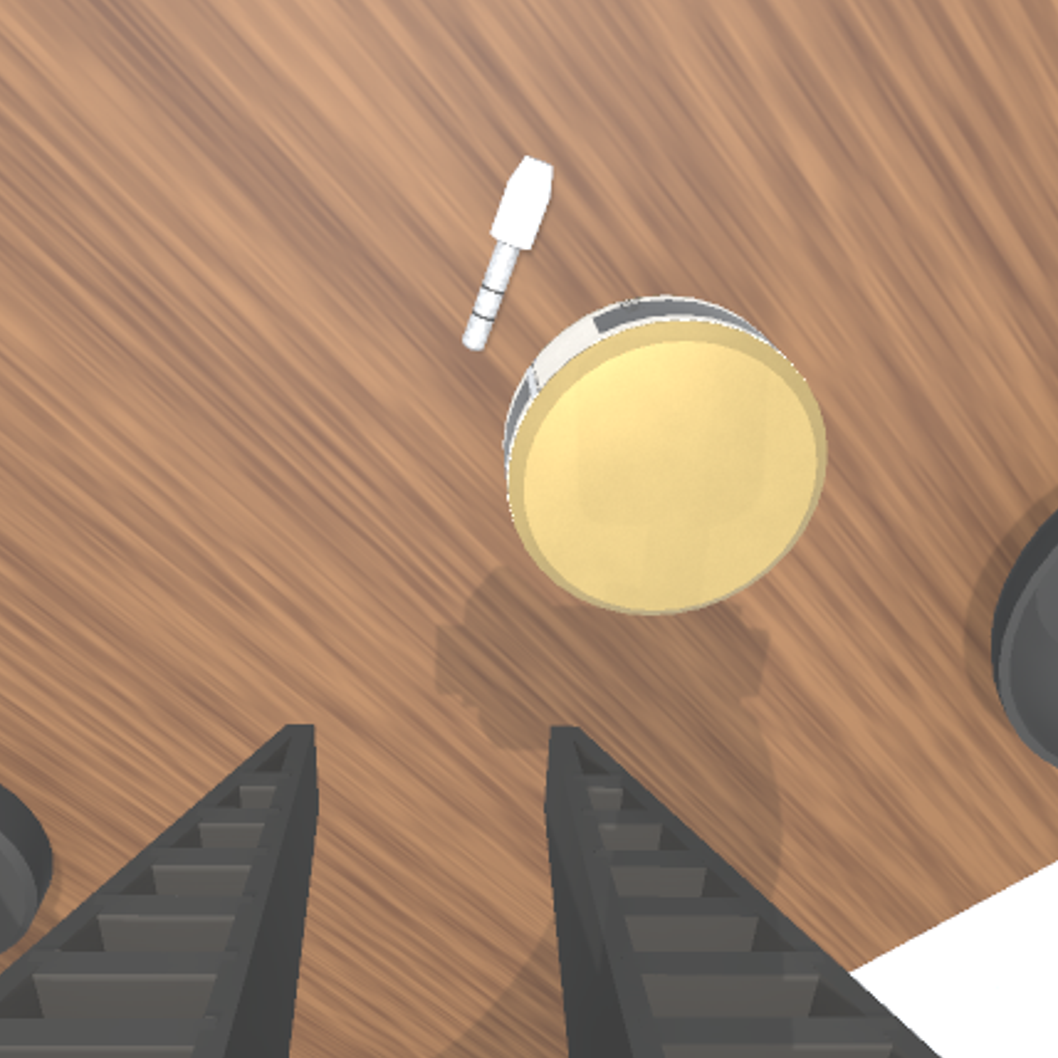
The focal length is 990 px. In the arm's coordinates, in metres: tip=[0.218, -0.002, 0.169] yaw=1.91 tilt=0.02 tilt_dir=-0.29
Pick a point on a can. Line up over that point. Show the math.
Can: at (661, 456)
Where the gripper would land: (445, 362)
Error right in the picture ≈ 0.057 m
Error up in the picture ≈ -0.014 m
Picture right, in the arm's axes = (cos(yaw), sin(yaw)) = (cos(1.91), sin(1.91)) = (-0.333, 0.943)
Picture up, in the arm's axes = (-sin(yaw), cos(yaw)) = (-0.943, -0.333)
Move = error right * picture right + error up * picture up = 0.057 * (-0.333, 0.943) + (-0.014) * (-0.943, -0.333) = (-0.006, 0.058) m
Goal = tip + move = (0.218, -0.002) + (-0.006, 0.058) = (0.212, 0.056) m
Length of the move = sqrt((-0.006)^2 + 0.058^2) = 0.058 m
Lined up already (within 0.02 m)? 0.058 >= 0.02, so no
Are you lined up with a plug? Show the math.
Plug: at (510, 238)
Where the gripper would land: (445, 362)
Error right in the picture ≈ 0.016 m
Error up in the picture ≈ 0.036 m
Picture right, in the arm's axes = (cos(yaw), sin(yaw)) = (cos(1.91), sin(1.91)) = (-0.333, 0.943)
Picture up, in the arm's axes = (-sin(yaw), cos(yaw)) = (-0.943, -0.333)
Move = error right * picture right + error up * picture up = 0.016 * (-0.333, 0.943) + 0.036 * (-0.943, -0.333) = (-0.039, 0.003) m
Goal = tip + move = (0.218, -0.002) + (-0.039, 0.003) = (0.179, 0.001) m
Length of the move = sqrt((-0.039)^2 + 0.003^2) = 0.039 m
Lined up (within 0.02 m)? 0.039 >= 0.02, so no
